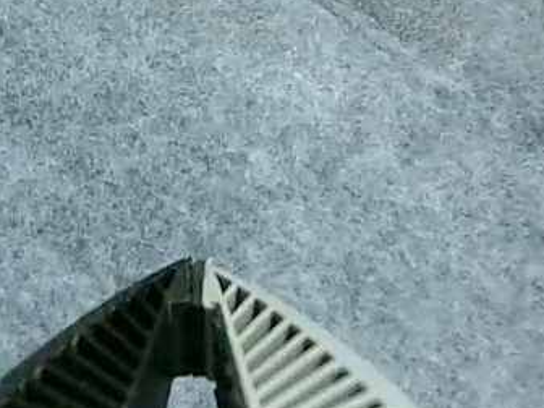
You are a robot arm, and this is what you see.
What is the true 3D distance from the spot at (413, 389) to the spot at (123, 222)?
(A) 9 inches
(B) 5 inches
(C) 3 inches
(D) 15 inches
C
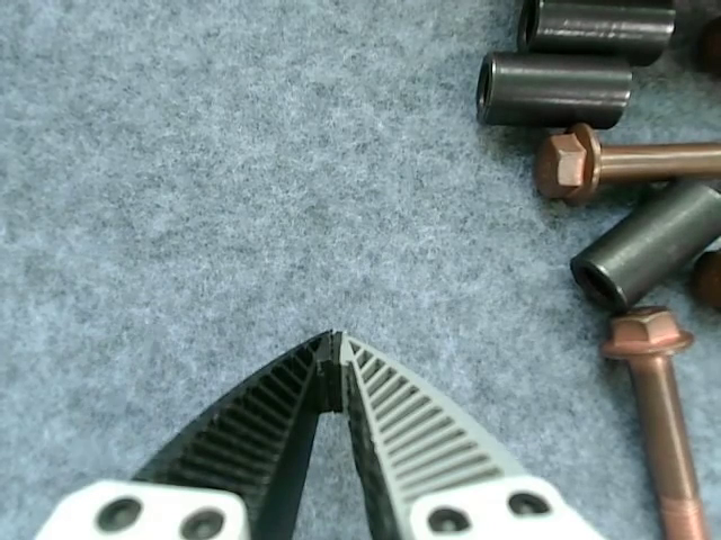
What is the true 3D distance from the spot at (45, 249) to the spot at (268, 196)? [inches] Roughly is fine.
2 inches
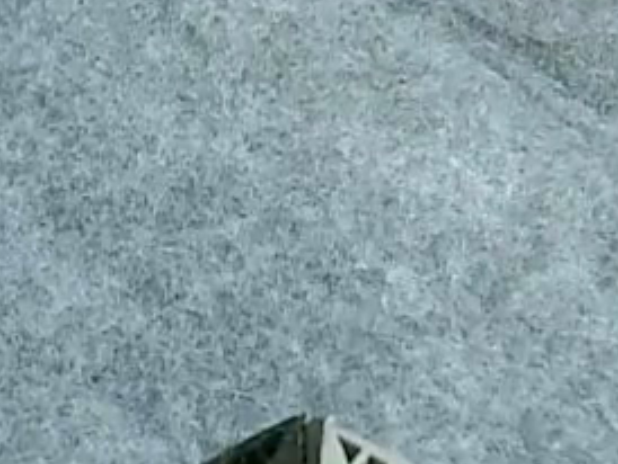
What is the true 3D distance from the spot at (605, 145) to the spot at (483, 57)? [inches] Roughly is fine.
1 inch
